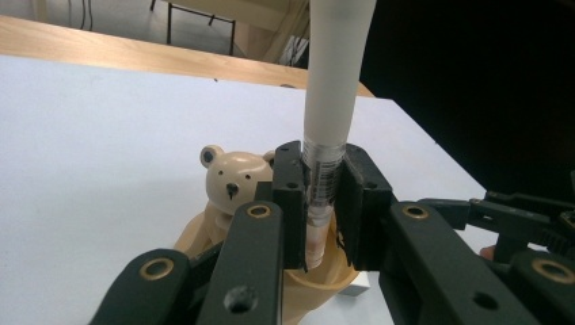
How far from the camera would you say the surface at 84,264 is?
The surface at 84,264 is at a depth of 6.1 inches.

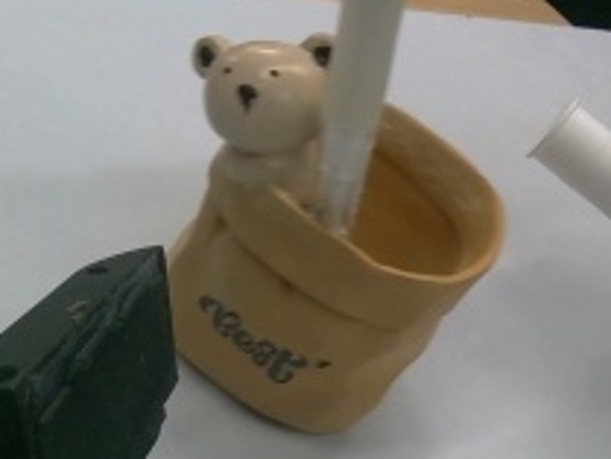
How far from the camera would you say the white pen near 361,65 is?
The white pen near 361,65 is at a depth of 4.6 inches.

